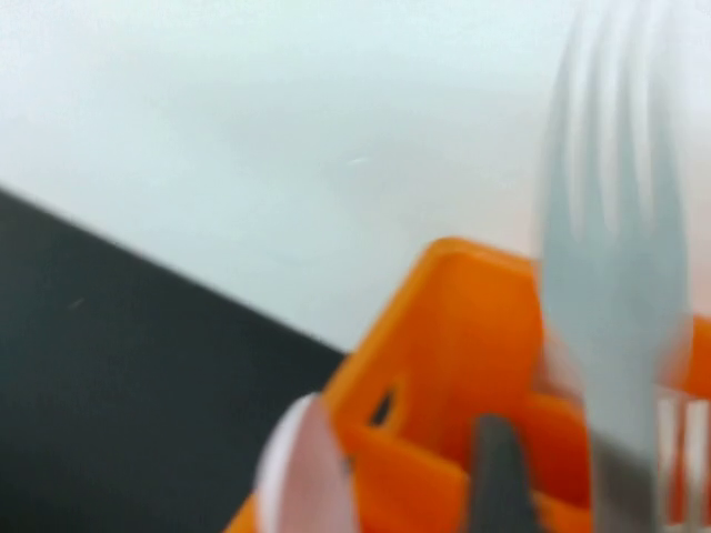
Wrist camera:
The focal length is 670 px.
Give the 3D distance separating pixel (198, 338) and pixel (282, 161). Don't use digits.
Four inches
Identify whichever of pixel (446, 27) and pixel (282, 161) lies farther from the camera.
Pixel (282, 161)
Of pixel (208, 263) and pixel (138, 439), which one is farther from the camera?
Pixel (208, 263)
